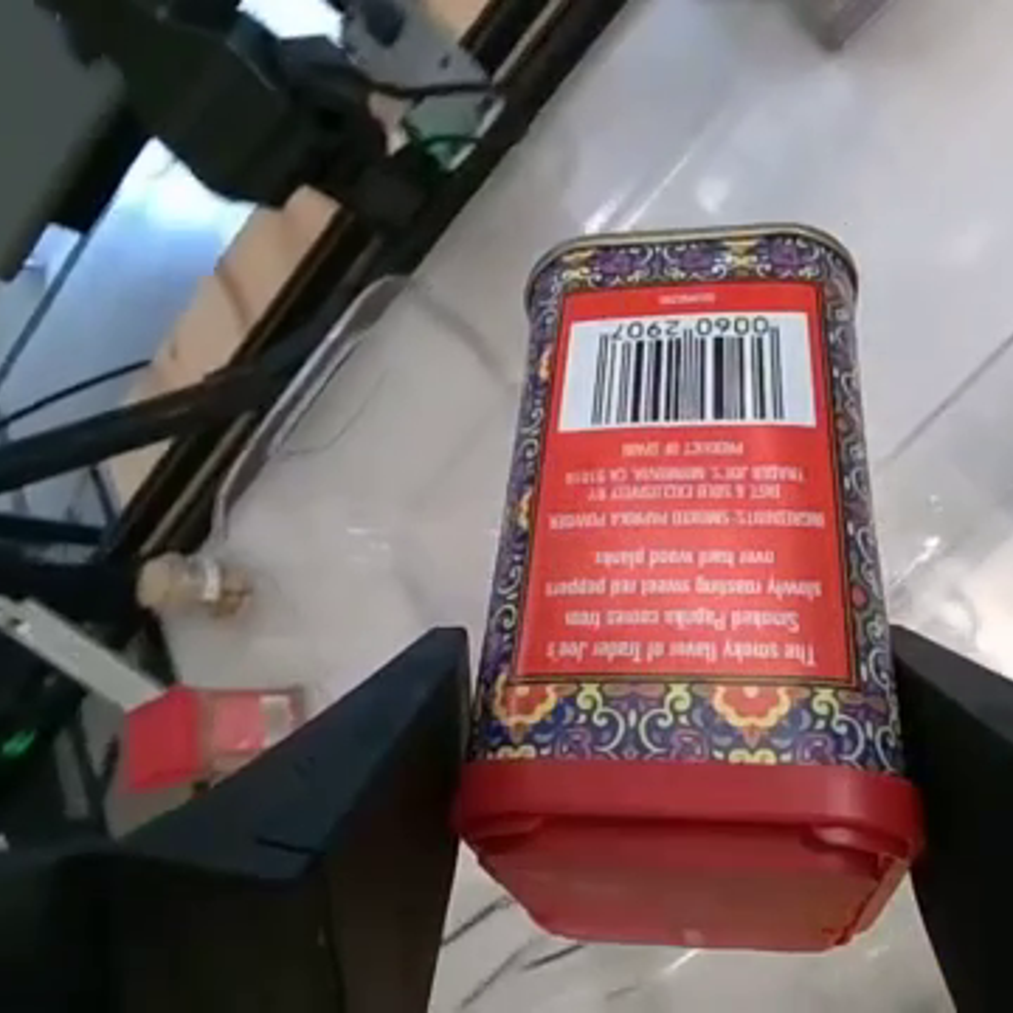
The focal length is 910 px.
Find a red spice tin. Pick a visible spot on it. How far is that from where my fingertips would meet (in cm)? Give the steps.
Where the fingertips would meet: pixel (678, 662), depth ≈ 10.9 cm
Red spice tin: pixel (690, 803), depth ≈ 8.2 cm
Forward = object depth - fingertip depth = 8.2 - 10.9 = -2.7 cm
Right of the fingertips ≈ -0.1 cm
Down from the fingertips ≈ 0.8 cm
Total distance = √(forward² + right² + down²) = √((-2.7)² + (-0.1)² + 0.8²) = 2.8 cm
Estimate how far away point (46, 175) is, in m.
0.784
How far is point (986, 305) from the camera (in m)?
0.363
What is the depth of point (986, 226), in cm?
36.9
